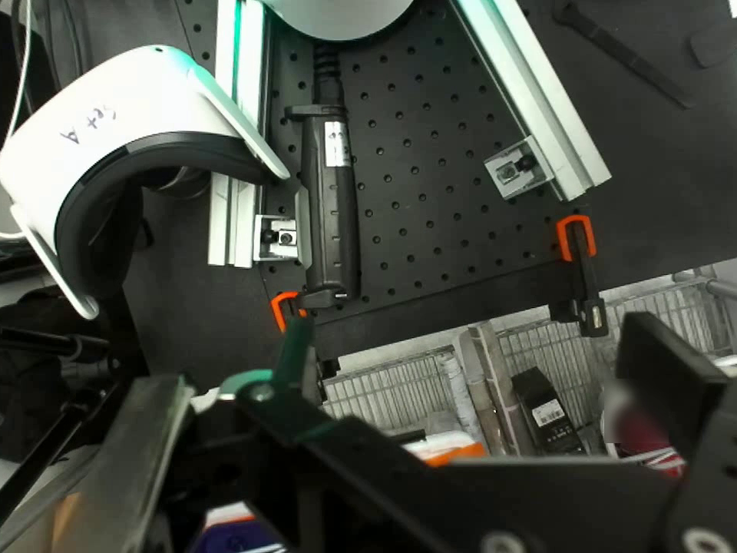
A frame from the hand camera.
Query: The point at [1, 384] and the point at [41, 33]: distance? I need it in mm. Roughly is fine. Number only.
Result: 718
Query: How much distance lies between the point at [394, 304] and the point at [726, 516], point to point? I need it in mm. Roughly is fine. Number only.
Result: 460
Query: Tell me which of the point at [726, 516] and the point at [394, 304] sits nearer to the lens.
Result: point at [726, 516]
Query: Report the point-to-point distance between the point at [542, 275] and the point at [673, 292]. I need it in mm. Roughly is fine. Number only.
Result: 842
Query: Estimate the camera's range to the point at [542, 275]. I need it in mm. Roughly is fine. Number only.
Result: 516
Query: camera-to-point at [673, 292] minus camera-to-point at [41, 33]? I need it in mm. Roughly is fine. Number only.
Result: 654
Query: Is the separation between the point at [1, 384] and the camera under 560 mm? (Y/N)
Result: N
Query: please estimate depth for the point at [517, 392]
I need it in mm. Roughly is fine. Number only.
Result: 1107
